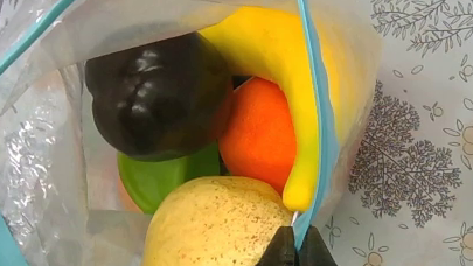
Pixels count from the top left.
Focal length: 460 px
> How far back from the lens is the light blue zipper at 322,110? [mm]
157mm
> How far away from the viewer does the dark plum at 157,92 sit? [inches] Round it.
7in
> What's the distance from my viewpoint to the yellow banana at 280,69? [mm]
187mm
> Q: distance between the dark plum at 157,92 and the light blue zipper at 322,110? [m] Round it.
0.07m
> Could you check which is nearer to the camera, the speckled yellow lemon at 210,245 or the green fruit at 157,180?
the speckled yellow lemon
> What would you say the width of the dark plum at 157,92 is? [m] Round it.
0.06m
